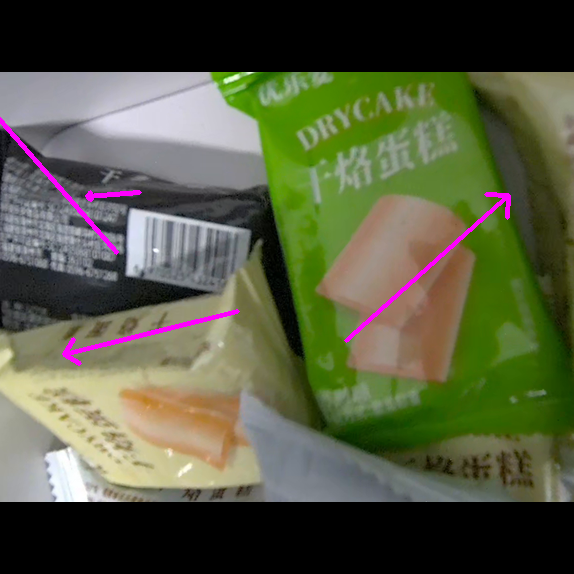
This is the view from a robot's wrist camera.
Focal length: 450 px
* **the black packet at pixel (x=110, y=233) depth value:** 11 cm
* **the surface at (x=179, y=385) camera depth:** 9 cm
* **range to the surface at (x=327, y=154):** 8 cm
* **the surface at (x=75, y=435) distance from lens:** 11 cm
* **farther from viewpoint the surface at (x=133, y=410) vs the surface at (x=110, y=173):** The surface at (x=110, y=173)
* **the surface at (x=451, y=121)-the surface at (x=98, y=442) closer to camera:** The surface at (x=451, y=121)
